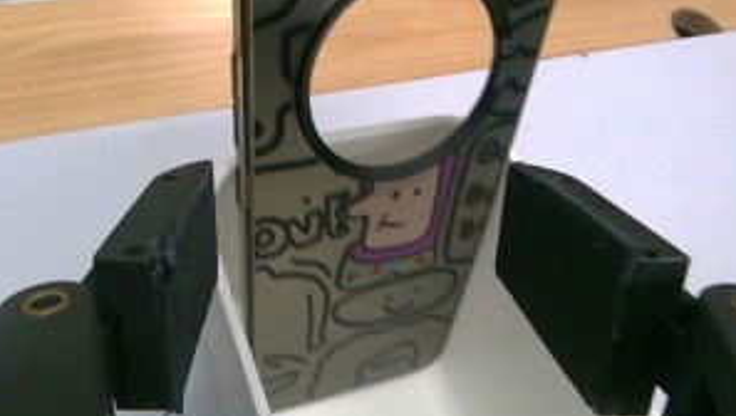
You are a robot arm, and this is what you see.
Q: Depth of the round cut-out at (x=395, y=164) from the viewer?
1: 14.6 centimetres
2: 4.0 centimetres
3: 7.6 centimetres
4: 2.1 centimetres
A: 1: 14.6 centimetres
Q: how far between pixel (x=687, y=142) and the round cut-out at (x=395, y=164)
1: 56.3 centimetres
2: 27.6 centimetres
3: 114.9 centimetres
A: 2: 27.6 centimetres
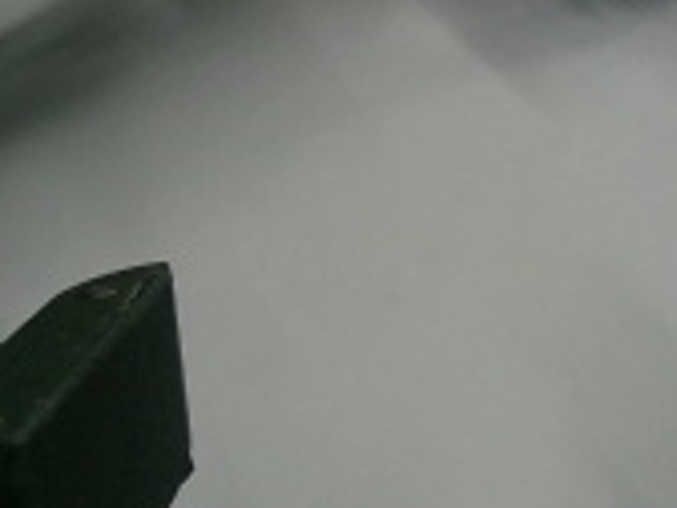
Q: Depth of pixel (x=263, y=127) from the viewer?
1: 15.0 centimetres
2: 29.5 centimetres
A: 2: 29.5 centimetres
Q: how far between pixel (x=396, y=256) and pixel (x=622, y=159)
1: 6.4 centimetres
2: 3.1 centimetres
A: 1: 6.4 centimetres
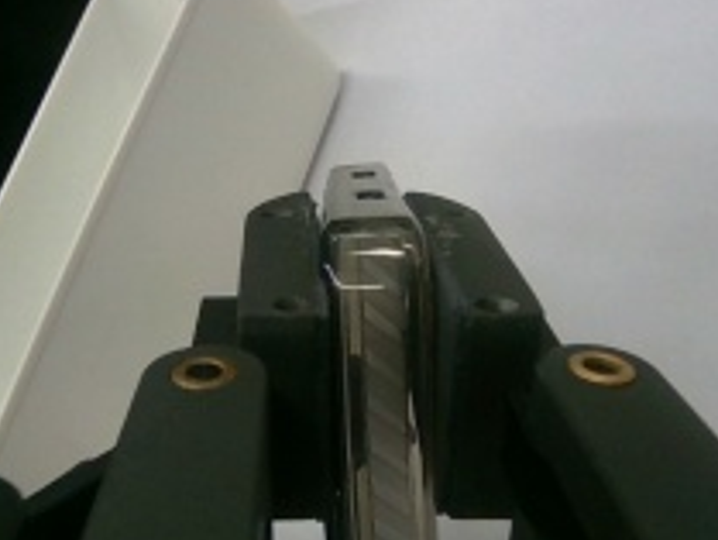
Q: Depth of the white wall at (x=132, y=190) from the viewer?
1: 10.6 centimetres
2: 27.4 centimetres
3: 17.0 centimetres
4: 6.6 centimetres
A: 2: 27.4 centimetres
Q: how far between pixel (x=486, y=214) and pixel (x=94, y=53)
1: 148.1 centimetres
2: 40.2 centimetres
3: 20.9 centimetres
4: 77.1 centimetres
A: 3: 20.9 centimetres
